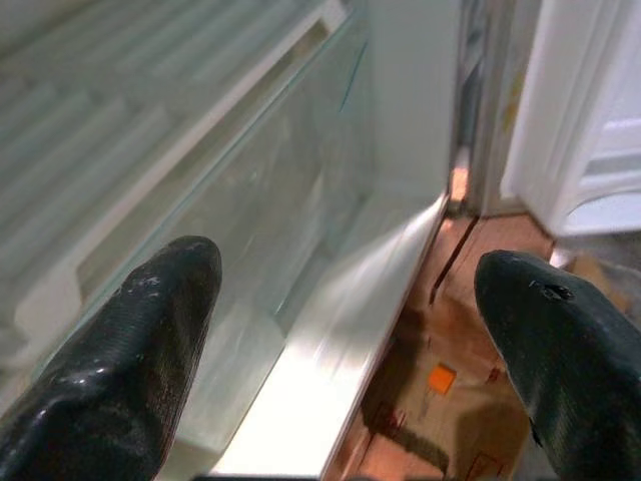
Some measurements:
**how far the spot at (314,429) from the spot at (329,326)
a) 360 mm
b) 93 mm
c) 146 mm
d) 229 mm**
b

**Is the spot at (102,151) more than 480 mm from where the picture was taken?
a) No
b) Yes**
a

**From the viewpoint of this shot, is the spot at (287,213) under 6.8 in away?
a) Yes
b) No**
b

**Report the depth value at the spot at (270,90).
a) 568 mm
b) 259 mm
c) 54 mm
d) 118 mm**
b

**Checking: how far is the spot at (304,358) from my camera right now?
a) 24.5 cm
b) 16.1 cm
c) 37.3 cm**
c

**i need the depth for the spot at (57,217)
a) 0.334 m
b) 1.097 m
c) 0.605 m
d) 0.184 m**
d

